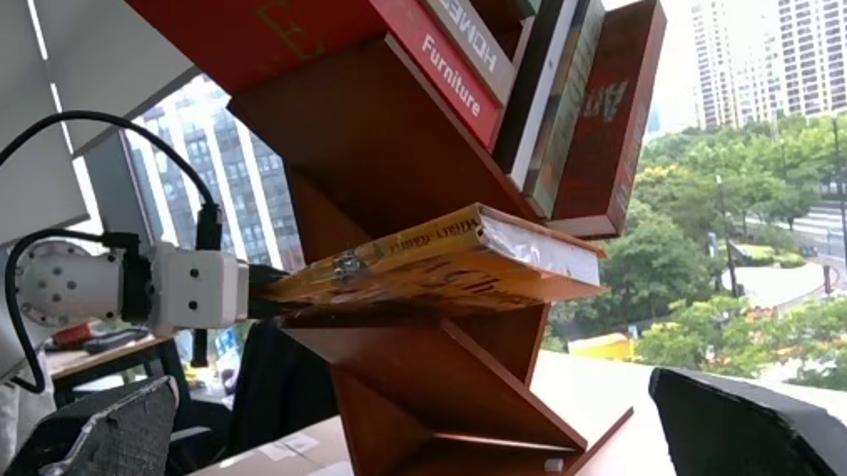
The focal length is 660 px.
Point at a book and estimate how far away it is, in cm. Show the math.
Pixel: (608, 137)
Edges: (582, 107), (645, 124)
Size in the image = √((645 - 582)² + (124 - 107)²) = 65 px
Physical size ≈ 4.5 cm
Distance = focal length · physical size / size in the image = 660 · 4.5 / 65 = 45.7 cm
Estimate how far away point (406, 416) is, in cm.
63.7
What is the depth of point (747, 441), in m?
0.08
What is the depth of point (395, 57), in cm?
35.2
